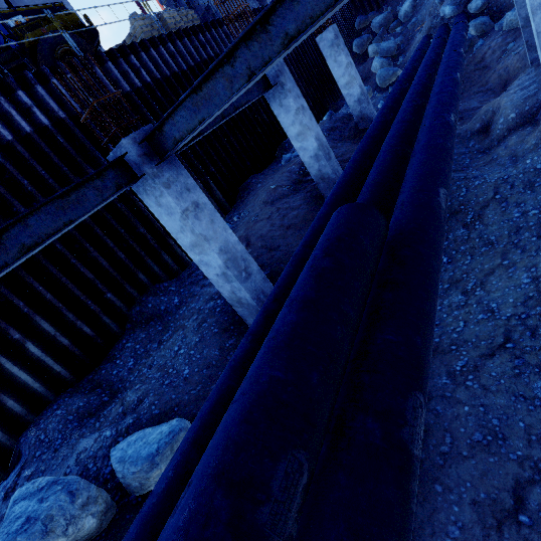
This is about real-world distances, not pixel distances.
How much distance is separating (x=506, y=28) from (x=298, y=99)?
1187cm

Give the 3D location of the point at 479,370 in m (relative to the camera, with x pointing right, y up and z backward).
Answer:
(2.54, -1.23, -3.99)

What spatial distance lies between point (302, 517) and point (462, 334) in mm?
3713

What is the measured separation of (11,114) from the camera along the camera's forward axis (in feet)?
24.2

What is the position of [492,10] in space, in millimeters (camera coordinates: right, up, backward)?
(10657, 12509, -16326)

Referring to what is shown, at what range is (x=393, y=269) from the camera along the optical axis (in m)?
3.43

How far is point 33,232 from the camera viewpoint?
11.9ft

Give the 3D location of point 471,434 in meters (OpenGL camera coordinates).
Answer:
(2.12, -1.75, -3.45)

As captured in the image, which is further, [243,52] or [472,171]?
[472,171]

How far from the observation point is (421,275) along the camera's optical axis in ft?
10.9

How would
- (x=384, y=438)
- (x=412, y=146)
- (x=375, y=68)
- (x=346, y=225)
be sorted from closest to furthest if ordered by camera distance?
(x=384, y=438) < (x=346, y=225) < (x=412, y=146) < (x=375, y=68)

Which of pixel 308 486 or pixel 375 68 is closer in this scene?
pixel 308 486

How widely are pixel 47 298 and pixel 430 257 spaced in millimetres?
7676

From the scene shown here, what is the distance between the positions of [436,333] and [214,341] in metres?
3.99

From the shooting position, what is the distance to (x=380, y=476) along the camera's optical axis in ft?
6.60

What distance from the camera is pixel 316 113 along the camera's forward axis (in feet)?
62.1

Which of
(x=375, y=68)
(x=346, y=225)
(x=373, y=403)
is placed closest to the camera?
(x=373, y=403)

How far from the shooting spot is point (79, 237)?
25.8 feet

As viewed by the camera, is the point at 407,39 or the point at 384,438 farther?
the point at 407,39

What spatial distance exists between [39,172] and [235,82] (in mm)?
6451

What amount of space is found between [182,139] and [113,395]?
214 inches

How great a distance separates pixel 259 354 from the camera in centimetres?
243

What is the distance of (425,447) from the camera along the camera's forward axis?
3.47 metres
